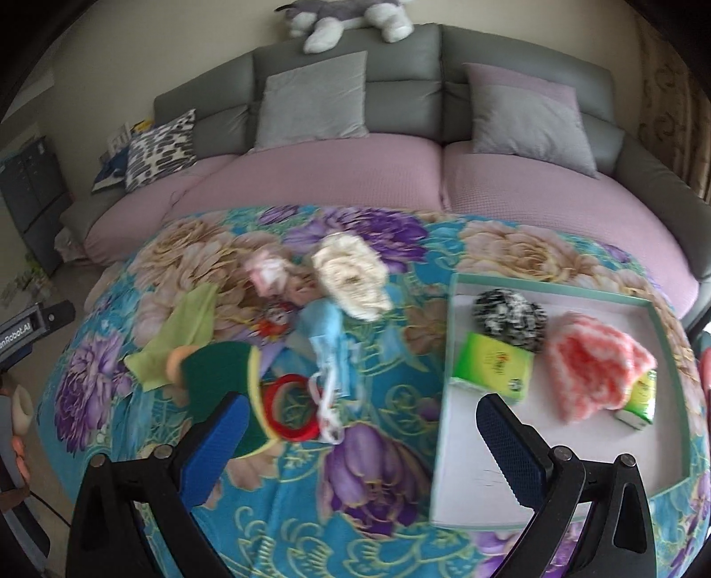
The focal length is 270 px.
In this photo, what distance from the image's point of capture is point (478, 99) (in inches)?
22.44

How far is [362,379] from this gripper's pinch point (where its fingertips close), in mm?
111

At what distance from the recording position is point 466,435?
0.194 metres

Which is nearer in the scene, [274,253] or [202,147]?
[274,253]

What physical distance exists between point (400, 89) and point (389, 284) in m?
0.853

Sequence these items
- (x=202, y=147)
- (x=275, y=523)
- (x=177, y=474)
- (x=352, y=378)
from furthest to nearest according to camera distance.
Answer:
(x=202, y=147) > (x=352, y=378) > (x=275, y=523) > (x=177, y=474)

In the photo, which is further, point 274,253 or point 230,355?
point 274,253

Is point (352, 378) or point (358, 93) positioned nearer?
point (352, 378)

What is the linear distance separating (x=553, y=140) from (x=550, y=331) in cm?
66.8

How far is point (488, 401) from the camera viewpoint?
96mm

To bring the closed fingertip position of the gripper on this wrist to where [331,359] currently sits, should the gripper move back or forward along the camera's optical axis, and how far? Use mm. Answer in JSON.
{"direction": "forward", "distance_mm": 75}

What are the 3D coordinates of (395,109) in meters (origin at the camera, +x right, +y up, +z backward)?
(0.120, 0.691, -0.730)

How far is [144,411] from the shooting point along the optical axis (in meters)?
0.224

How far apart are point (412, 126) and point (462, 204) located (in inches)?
20.68

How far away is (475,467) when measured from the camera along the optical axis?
17.6cm

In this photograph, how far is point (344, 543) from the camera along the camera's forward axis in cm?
15.0

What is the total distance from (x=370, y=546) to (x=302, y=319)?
0.641ft

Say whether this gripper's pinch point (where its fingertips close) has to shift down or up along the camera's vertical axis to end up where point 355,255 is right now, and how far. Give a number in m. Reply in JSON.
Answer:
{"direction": "up", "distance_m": 0.095}

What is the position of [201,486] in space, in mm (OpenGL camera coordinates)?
(-50, -55, -64)

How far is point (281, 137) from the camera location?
72.3 cm

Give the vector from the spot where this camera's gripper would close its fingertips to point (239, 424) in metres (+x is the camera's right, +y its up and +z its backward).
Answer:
(-0.050, -0.008, 0.032)

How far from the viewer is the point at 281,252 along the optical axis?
36.8cm

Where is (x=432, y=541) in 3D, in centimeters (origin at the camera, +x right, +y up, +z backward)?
(5.3, -16.6, -14.3)

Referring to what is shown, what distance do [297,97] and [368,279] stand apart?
0.832 metres

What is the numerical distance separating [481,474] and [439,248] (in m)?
0.269

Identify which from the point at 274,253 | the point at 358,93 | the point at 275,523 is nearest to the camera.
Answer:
the point at 275,523

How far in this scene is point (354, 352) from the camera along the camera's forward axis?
10.08 inches
